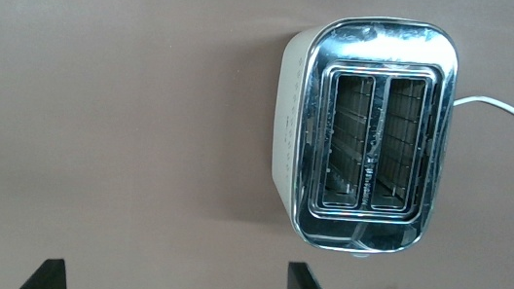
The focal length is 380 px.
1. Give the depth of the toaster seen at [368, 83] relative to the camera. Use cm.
roughly 38.7 centimeters
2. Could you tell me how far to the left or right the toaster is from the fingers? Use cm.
right by 18.2 centimeters
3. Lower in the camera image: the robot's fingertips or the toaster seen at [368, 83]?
the robot's fingertips
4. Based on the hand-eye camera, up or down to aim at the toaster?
up
